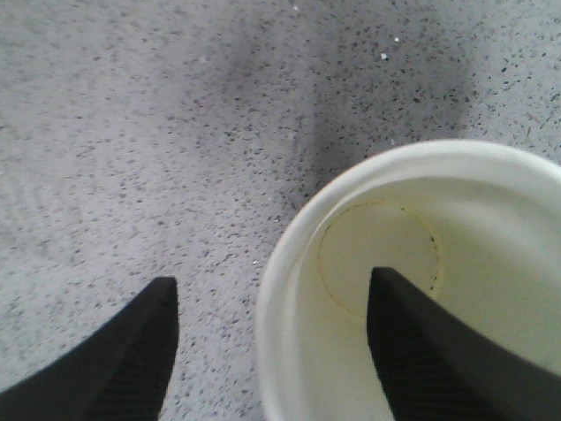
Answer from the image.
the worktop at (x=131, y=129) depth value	23.8 centimetres
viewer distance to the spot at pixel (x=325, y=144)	22.9 centimetres
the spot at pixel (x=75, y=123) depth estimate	24.1 centimetres
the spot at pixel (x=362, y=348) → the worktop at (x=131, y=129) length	16.4 centimetres
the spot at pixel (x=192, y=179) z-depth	23.5 centimetres
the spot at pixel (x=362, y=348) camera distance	19.5 centimetres
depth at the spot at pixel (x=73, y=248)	24.2 centimetres
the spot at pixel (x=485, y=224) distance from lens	14.5 centimetres
